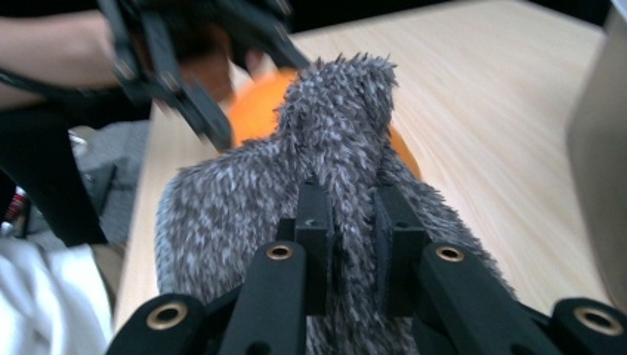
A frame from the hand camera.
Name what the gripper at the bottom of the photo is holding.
Grey fuzzy cloth
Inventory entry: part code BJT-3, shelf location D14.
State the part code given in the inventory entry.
BJT-3
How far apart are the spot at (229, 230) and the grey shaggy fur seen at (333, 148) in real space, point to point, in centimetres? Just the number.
4
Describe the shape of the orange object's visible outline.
Rounded
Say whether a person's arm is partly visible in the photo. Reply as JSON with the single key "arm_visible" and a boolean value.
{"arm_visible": true}
